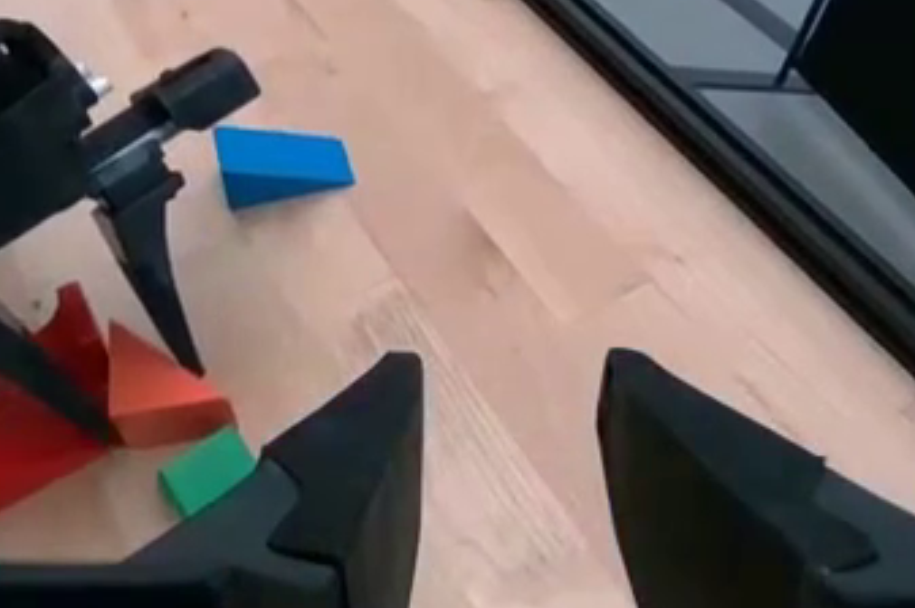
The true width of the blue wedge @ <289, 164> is 0.034 m.
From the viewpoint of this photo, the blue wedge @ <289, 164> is 0.404 m away.
